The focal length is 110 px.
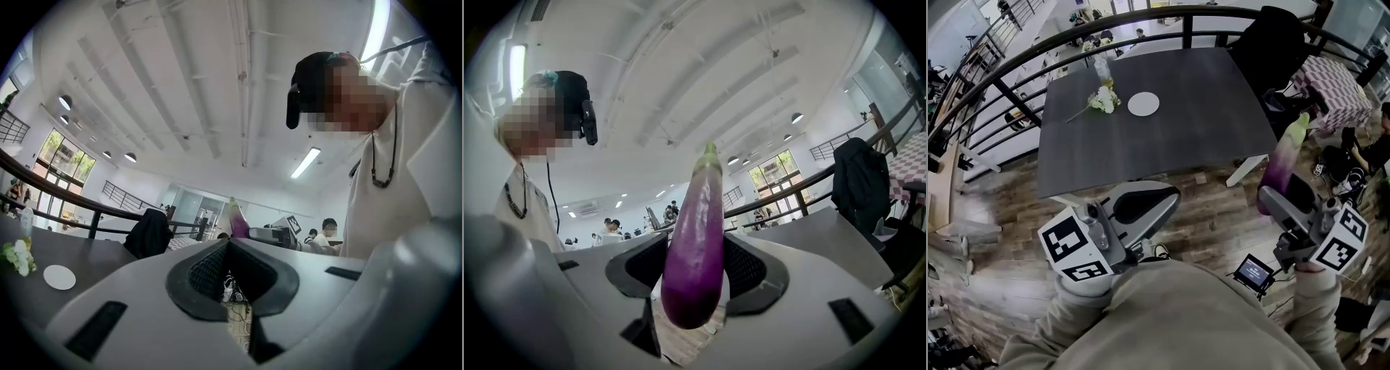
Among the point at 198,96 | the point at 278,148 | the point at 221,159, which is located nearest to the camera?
the point at 198,96

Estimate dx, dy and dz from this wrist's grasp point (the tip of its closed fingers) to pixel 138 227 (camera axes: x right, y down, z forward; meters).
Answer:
(-0.829, 0.335, 0.670)

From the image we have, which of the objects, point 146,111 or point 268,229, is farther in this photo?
point 146,111

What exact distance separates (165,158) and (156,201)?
80.52 inches

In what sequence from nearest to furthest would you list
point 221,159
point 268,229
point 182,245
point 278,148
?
point 268,229, point 182,245, point 278,148, point 221,159

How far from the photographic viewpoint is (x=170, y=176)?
171.38 inches

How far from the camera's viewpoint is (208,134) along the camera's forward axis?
3147 mm

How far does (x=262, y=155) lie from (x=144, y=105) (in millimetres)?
4125

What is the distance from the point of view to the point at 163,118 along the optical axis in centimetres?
282.0

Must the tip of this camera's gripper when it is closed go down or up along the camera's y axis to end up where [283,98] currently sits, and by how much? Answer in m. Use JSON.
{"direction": "up", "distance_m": 1.668}

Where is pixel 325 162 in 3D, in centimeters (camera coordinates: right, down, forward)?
(265.8, -62.7, 239.3)

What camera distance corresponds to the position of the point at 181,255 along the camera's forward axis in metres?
0.073

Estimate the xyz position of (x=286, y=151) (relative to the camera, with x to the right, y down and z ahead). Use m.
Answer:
(1.576, -0.920, 2.711)

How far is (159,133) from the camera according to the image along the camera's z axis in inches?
144.48

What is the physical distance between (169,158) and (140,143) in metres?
1.683

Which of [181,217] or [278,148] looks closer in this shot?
[278,148]

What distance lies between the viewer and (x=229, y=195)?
12.341 feet

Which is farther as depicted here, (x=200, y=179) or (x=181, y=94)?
(x=200, y=179)

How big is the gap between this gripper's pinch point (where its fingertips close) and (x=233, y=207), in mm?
156

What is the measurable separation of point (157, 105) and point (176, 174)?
2702 mm

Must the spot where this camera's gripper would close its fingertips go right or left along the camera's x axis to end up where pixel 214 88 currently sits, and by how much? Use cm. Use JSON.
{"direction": "left", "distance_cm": 31.7}

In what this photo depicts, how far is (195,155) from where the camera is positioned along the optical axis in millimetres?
4604

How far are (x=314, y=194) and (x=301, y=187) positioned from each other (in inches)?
20.61

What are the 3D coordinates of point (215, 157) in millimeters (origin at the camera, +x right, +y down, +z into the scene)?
(-536, -1058, 4157)

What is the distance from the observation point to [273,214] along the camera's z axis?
3.233 meters

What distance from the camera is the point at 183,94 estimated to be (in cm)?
217.9

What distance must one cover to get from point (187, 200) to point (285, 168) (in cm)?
479.2
